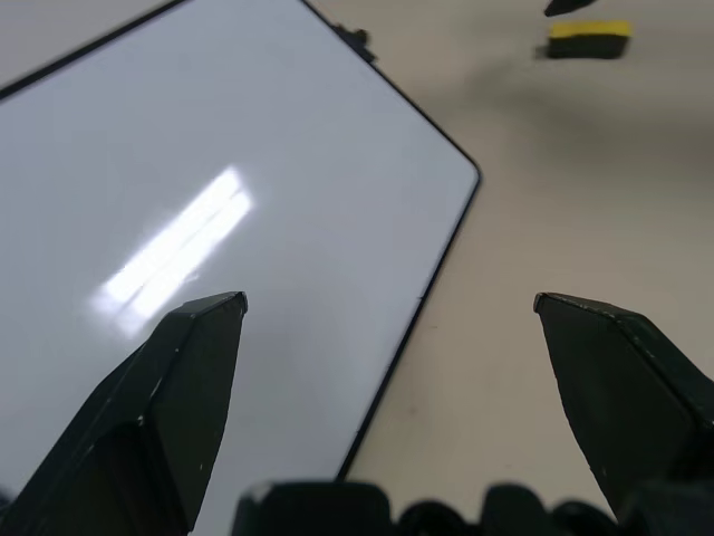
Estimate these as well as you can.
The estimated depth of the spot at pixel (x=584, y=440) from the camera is 8.3 cm.
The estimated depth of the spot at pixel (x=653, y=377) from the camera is 6.6 cm.
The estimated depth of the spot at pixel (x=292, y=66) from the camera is 24.0 cm.
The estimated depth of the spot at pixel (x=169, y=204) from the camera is 17.7 cm.
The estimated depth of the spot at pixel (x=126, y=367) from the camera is 6.5 cm.
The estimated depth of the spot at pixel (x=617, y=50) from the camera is 38.4 cm.
